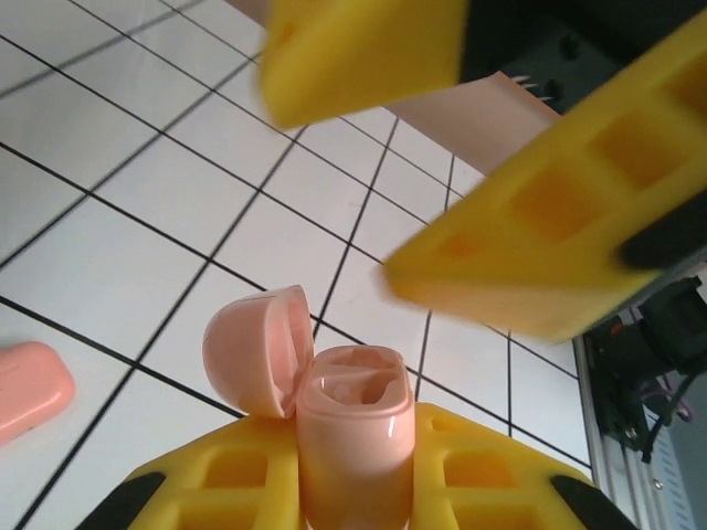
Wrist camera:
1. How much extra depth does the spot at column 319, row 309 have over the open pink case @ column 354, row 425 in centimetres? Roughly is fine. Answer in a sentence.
I'd say 30cm.
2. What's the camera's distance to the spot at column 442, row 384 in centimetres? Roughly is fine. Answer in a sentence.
Its depth is about 38cm.
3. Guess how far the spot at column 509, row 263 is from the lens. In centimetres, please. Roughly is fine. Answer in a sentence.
It's 6cm away.
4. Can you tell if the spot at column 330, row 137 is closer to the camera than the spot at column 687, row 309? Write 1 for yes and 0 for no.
0
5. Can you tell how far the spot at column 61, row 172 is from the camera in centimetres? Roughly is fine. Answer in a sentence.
That's 32cm.
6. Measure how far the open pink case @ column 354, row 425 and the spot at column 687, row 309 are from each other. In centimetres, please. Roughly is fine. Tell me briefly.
About 49cm.
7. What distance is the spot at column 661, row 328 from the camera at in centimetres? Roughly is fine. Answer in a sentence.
The spot at column 661, row 328 sits about 45cm away.
